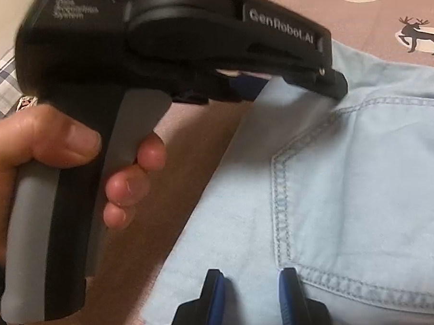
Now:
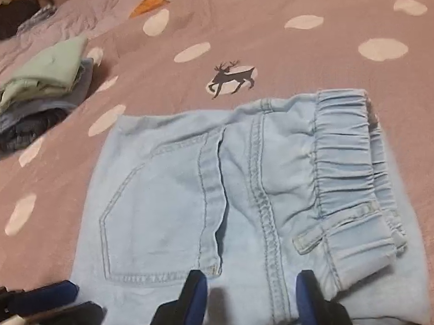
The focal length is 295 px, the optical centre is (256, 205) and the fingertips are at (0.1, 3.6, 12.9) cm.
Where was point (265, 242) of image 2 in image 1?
out of view
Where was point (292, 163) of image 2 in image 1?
out of view
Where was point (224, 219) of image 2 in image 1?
out of view
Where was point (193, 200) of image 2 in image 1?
out of view
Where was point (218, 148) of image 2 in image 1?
out of view
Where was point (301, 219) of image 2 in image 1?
out of view
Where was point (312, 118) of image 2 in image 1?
out of view
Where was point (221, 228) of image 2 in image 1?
out of view
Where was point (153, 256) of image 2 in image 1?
[389, 258]
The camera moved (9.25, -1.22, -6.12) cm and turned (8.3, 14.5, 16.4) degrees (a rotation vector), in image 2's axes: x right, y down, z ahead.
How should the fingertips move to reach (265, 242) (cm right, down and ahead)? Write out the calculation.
In image 1: out of view, so can't triangulate
Depth by eye ≈ 15.1 cm
Right of the camera = (x − centre x) × depth ÷ focal length = (265 − 256) × 15.1 ÷ 295 = 0.5 cm
Down from the camera = (y − centre y) × depth ÷ focal length = (242 − 205) × 15.1 ÷ 295 = 1.9 cm
From the fingertips = (right, down, depth) − fingertips = (0.5, 1.9, 15.1) − (0.1, 3.6, 12.9) = (0.4, -1.7, 2.2) cm
Is that point where the fingertips would close? no
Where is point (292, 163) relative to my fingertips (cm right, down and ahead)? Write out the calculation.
In image 1: out of view, so can't triangulate
Depth by eye ≈ 15.8 cm
Right of the camera = (x − centre x) × depth ÷ focal length = (292 − 256) × 15.8 ÷ 295 = 1.9 cm
Down from the camera = (y − centre y) × depth ÷ focal length = (163 − 205) × 15.8 ÷ 295 = -2.2 cm
From the fingertips = (right, down, depth) − fingertips = (1.9, -2.2, 15.8) − (0.1, 3.6, 12.9) = (1.8, -5.8, 2.9) cm
Is that point where the fingertips would close? no
